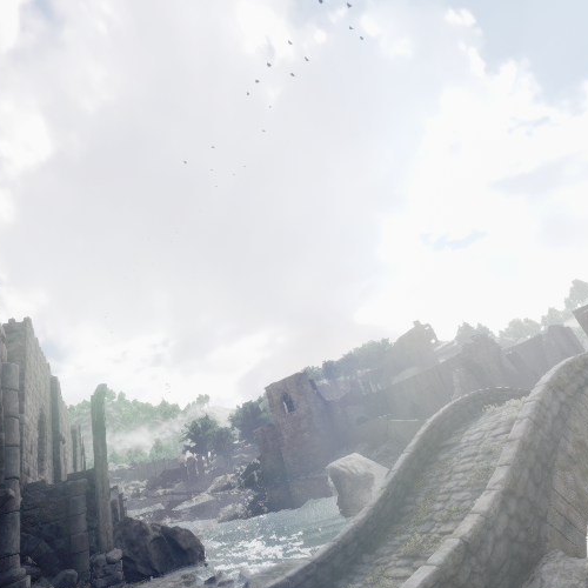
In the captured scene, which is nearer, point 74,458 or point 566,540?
point 566,540

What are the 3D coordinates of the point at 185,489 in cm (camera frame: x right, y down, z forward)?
(-1990, 3553, 6587)

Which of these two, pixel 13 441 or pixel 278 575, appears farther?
pixel 278 575

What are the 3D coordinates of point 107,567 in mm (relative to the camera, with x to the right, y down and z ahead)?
(-4064, 5946, 7737)

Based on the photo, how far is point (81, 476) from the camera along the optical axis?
11.5m

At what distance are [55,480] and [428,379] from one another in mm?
39674

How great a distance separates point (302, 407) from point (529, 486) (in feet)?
132

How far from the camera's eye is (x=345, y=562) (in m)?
9.04

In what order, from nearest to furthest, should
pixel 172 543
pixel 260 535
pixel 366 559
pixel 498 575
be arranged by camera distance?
pixel 498 575
pixel 366 559
pixel 172 543
pixel 260 535

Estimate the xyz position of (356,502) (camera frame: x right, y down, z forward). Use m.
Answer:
(4.32, 14.89, 26.88)

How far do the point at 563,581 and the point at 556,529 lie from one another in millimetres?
2173

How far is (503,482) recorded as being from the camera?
7517mm

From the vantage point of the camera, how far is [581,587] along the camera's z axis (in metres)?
5.51

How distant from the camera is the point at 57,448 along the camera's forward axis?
19012 millimetres

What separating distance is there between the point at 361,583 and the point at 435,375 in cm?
3999

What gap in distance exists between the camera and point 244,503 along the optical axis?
4237 centimetres

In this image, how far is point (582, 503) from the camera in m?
8.16

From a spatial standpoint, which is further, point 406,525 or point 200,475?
point 200,475

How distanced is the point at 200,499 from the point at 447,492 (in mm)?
44088

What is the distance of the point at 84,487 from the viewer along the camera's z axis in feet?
37.1

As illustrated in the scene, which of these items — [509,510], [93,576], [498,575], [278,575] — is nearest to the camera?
[498,575]

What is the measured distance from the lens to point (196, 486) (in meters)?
66.4

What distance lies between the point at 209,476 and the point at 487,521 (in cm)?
6362
